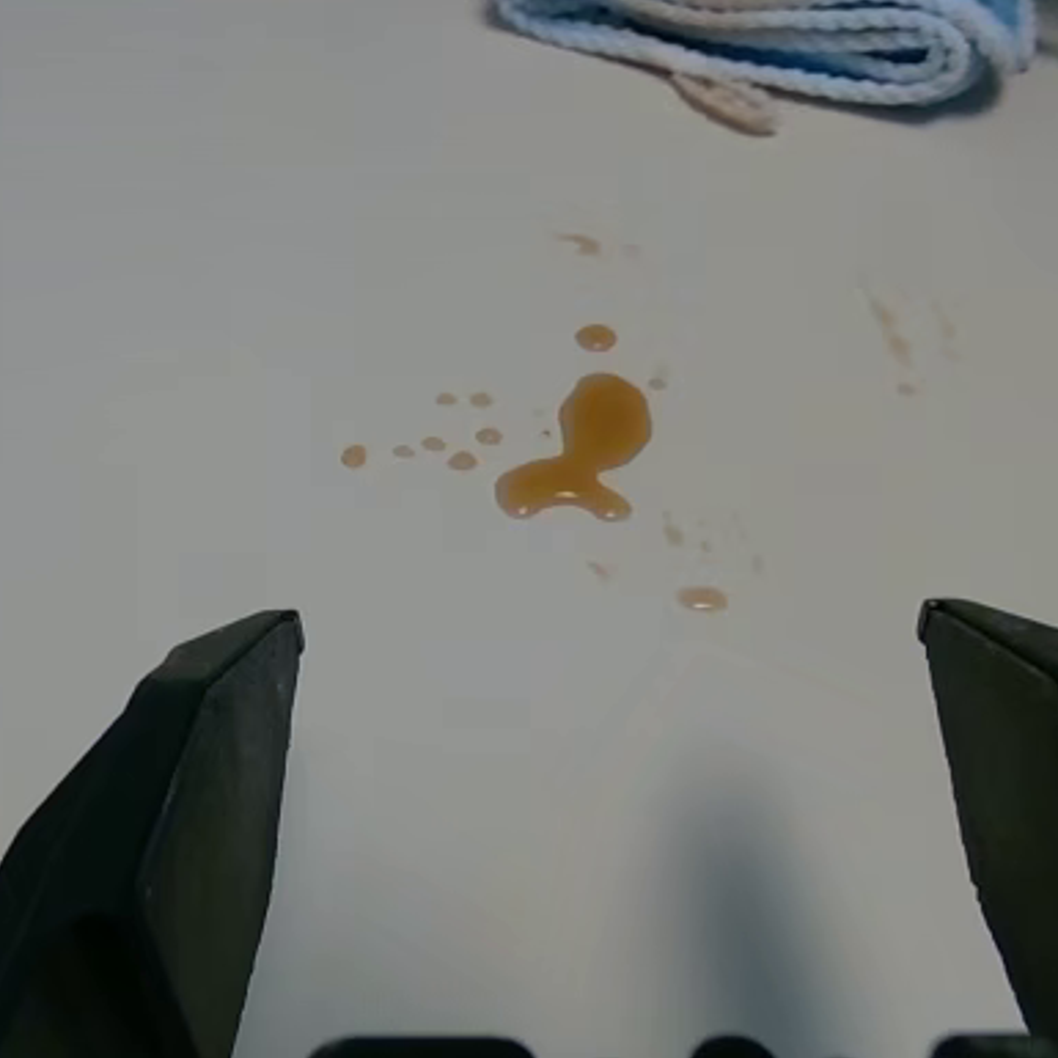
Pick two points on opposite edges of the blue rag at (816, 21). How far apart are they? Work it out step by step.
Physical span ≈ 17.2 cm
Edge pixels: (504, 21), (1031, 21)
Apparent span = 1031 - 504 = 527 px
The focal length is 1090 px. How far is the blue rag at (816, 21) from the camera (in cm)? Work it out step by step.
Distance from the camera = focal length × physical span / apparent span = 1090 × 17.2 / 527 = 35.6 cm
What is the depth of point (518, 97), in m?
0.319
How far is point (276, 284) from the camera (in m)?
0.247
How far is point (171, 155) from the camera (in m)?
0.274
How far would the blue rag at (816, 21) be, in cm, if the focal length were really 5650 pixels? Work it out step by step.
Distance from the camera = focal length × physical span / apparent span = 5650 × 17.2 / 527 = 184.4 cm
